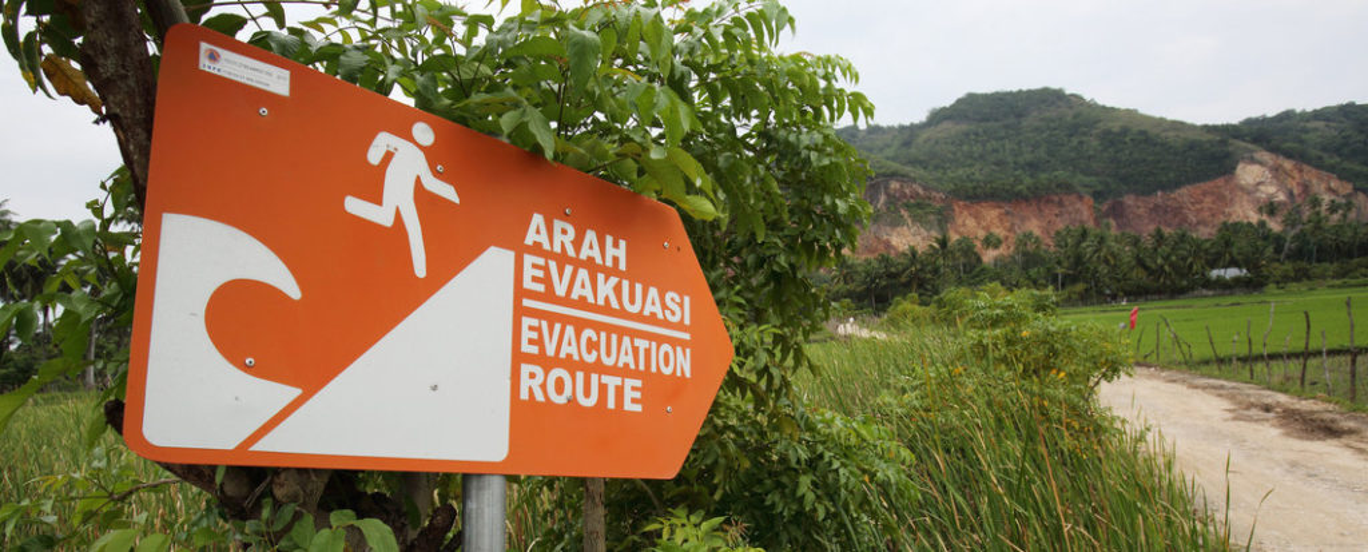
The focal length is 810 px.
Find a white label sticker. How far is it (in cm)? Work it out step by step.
Location: (243, 68)
Opposite edges: (201, 54), (289, 86)
Span in the image = √((289 - 201)² + (86 - 54)²) = 94 px
Real span ≈ 11.6 cm
Depth = focal length × real span / span in the image = 810 × 11.6 / 94 = 100.0 cm
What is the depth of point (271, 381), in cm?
95.7
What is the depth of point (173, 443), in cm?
88.4
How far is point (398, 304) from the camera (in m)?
1.07
